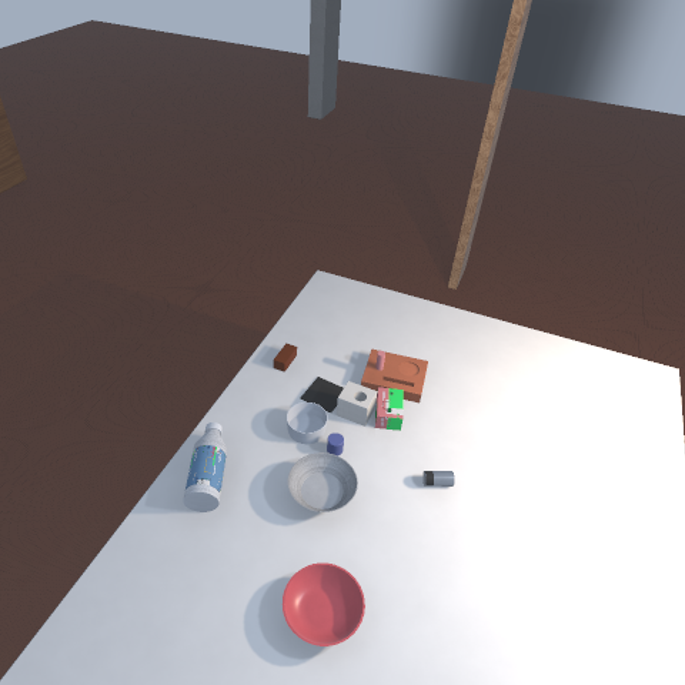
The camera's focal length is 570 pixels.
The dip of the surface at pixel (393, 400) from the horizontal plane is 1°.
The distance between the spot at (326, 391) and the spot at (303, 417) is 8.5 cm.
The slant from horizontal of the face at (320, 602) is 0°.
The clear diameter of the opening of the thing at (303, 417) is 7.4 cm.
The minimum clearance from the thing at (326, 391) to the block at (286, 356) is 6.7 cm.
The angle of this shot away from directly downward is 49°.
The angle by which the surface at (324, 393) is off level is 0°.
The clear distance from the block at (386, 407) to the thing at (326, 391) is 5.9 cm.
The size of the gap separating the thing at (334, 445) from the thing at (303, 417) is 1.8 cm.
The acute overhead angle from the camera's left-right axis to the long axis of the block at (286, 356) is 67°.
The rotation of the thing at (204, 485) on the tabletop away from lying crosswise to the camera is 88°.
